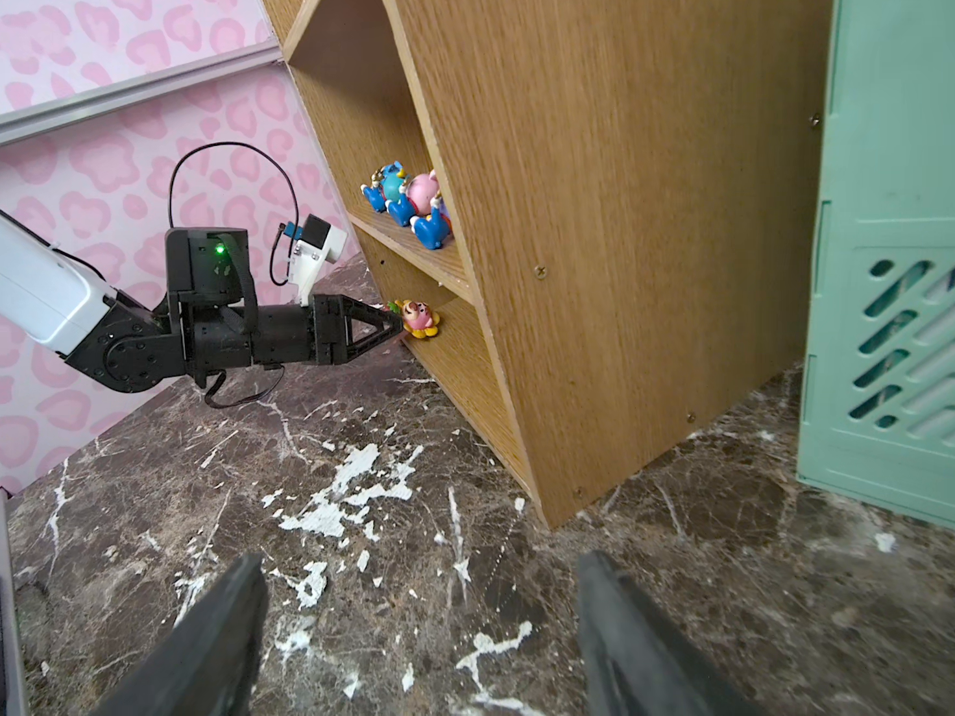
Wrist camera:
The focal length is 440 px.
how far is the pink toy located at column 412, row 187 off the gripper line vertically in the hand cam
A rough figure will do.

Up: 29mm

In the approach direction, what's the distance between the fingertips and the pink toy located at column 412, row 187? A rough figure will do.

280mm

